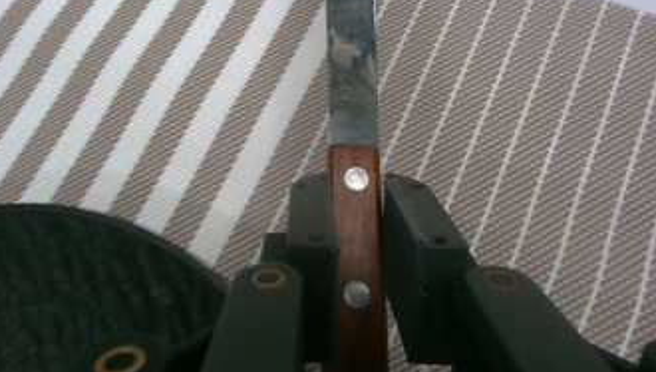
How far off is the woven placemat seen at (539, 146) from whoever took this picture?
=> 15.4 cm
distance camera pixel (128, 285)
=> 12.6 cm
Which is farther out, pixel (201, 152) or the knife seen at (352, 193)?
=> pixel (201, 152)
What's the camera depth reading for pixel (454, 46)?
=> 16.6 cm
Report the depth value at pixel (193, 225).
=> 15.1 cm
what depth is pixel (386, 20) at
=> 17.0 cm
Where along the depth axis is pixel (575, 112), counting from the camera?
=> 15.6 cm
